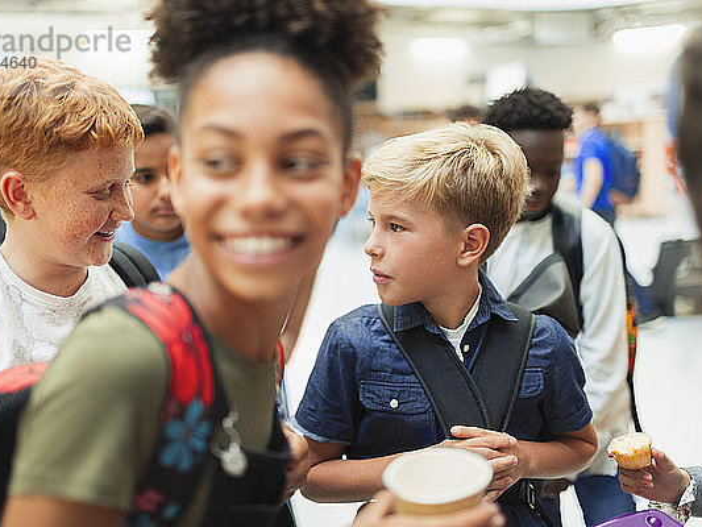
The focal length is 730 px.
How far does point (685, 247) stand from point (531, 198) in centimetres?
346

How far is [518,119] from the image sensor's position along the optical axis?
2.39 metres

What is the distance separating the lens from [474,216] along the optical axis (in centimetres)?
156

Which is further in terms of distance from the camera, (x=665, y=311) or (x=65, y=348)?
(x=665, y=311)

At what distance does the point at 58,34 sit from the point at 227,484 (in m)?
3.67

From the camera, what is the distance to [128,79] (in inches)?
174

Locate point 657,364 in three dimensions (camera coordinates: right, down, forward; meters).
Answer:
(1.96, 0.64, 4.69)

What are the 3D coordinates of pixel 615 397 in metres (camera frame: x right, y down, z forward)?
(0.80, 0.40, 2.21)

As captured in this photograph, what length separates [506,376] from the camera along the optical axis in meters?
1.43

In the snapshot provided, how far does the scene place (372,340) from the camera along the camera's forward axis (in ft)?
4.82

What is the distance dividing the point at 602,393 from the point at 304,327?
355 centimetres

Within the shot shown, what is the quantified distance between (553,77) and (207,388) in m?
15.5

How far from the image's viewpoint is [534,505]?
4.89ft

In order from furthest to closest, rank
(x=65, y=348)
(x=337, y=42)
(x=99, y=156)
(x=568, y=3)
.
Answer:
(x=568, y=3)
(x=99, y=156)
(x=337, y=42)
(x=65, y=348)

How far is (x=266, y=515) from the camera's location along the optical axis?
2.64 ft

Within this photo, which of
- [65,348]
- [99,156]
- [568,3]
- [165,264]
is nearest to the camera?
[65,348]

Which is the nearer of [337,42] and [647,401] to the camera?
[337,42]

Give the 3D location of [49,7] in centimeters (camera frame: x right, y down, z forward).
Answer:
(-206, -175, 492)

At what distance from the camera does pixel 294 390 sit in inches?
161

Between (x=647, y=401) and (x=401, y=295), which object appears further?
(x=647, y=401)

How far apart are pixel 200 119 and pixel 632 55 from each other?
15421 mm

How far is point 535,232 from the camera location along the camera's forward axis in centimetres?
231

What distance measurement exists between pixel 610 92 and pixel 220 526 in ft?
50.7
